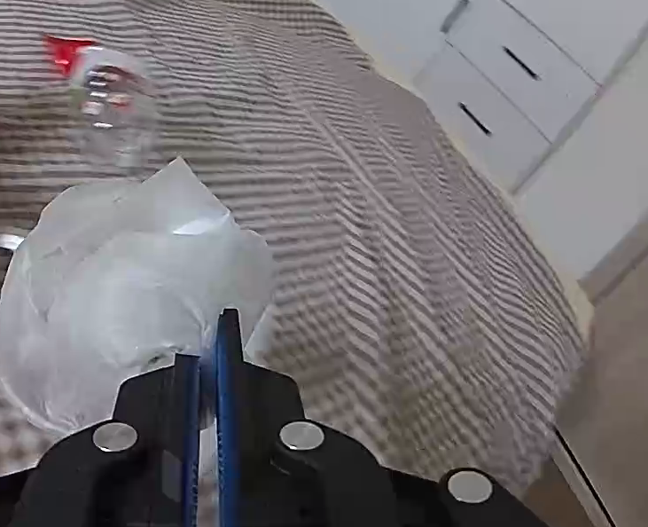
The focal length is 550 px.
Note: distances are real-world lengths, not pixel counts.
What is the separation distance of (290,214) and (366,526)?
0.44 m

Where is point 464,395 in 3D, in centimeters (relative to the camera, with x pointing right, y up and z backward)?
(12.5, -11.5, -45.8)

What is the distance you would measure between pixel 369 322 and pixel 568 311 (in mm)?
403

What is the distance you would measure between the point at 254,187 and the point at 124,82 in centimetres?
15.4

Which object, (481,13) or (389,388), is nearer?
(389,388)

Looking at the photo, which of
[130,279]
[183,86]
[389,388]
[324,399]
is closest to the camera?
[130,279]

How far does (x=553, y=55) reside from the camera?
124.5 centimetres

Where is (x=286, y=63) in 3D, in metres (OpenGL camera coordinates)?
(-0.046, 0.279, -0.731)

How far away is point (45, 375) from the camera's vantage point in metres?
0.12

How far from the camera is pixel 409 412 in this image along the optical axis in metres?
0.41

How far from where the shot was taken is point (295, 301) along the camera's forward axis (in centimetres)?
41.9

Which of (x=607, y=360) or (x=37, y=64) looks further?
(x=607, y=360)

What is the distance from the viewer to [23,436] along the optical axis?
0.686ft

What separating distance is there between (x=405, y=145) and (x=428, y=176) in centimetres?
6.6

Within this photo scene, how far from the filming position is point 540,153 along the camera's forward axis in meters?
1.32

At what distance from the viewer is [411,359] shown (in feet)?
1.49

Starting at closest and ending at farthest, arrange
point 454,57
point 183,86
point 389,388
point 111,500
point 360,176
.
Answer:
1. point 111,500
2. point 389,388
3. point 183,86
4. point 360,176
5. point 454,57

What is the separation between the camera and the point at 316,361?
380mm

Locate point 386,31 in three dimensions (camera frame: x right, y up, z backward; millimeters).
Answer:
(209, 684, -1539)

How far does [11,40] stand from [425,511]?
512mm

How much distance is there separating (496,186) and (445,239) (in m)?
0.23

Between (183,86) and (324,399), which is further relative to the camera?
(183,86)

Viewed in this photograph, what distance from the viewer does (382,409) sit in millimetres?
371
